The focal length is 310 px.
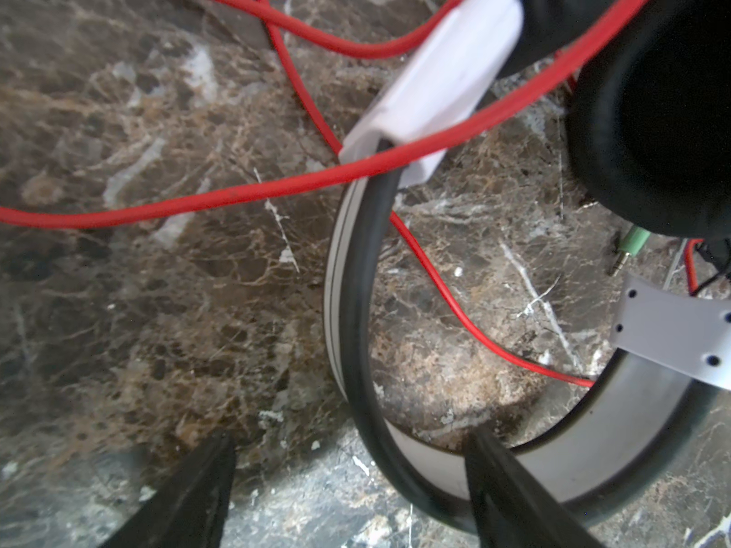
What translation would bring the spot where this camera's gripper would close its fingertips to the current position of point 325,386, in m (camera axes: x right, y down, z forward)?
(-0.008, -0.013, 0.016)

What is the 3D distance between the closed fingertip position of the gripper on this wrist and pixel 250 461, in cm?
3.3

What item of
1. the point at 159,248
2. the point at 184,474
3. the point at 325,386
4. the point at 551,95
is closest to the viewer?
the point at 184,474

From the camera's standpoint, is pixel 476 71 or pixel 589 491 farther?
pixel 589 491

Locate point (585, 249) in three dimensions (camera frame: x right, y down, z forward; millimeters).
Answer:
(115, -12, 169)

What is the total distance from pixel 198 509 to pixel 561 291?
17.2 centimetres

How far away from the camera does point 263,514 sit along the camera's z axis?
0.334 ft

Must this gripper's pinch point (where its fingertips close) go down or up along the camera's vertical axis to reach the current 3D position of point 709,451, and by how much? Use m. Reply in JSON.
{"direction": "down", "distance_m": 0.067}

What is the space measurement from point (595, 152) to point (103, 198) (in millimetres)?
194

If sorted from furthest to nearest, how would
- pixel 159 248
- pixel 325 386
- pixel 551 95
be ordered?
pixel 551 95 > pixel 325 386 > pixel 159 248

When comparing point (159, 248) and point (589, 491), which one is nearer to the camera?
point (159, 248)

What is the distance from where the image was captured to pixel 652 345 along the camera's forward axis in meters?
0.139

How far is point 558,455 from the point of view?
5.40 inches

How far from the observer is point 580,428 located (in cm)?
14.5

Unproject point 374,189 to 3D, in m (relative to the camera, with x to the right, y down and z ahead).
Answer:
(0.002, -0.018, 0.069)

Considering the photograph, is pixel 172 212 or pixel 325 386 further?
pixel 325 386

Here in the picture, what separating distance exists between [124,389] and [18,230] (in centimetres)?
4.7

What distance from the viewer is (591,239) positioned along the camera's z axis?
0.171 m

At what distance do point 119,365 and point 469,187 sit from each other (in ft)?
0.457

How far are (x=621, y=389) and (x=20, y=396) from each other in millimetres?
217

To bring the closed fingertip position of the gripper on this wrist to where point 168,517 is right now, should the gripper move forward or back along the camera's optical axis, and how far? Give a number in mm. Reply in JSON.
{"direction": "back", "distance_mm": 37}

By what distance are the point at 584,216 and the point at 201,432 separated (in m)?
0.196

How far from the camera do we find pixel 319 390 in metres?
0.109

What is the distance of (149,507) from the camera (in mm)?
58

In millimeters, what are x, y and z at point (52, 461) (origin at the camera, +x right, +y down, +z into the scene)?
(-85, 47, 78)

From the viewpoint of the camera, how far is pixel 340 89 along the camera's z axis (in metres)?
0.110

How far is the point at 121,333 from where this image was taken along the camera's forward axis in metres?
0.084
